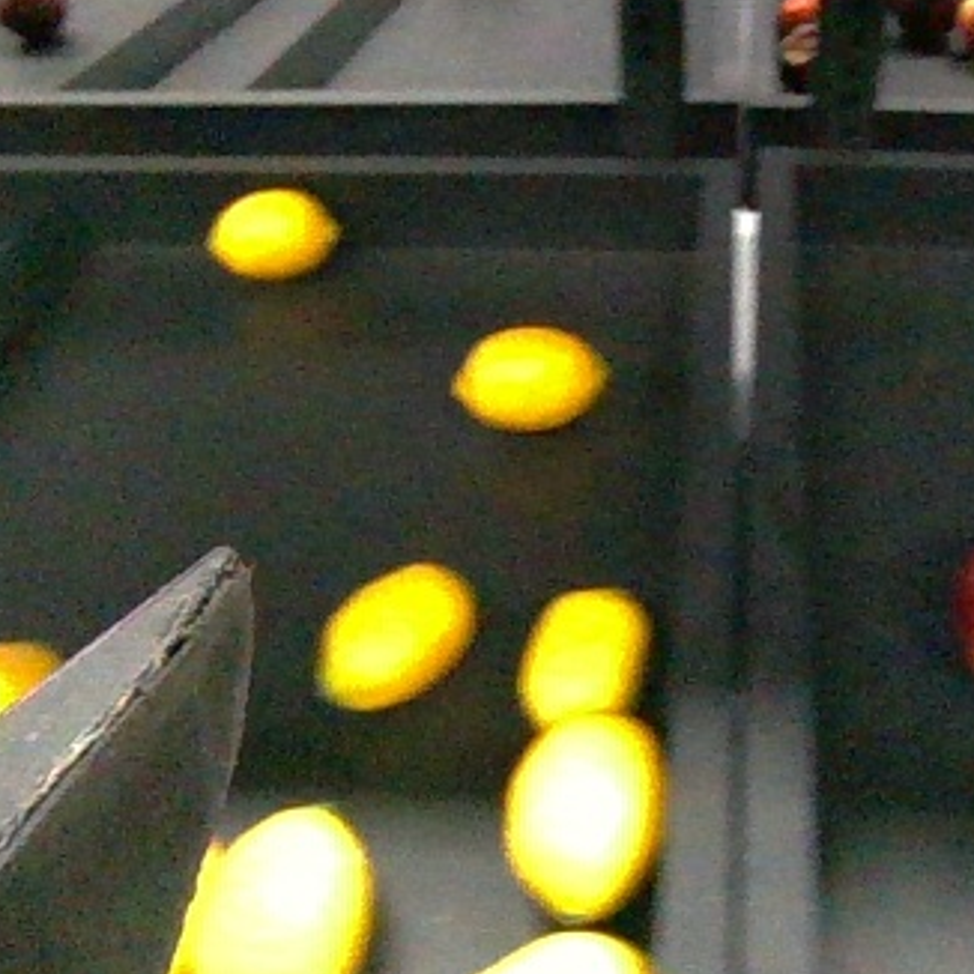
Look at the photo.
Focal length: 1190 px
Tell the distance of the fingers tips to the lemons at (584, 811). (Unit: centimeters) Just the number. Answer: 40.1
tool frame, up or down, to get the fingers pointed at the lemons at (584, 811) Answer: down
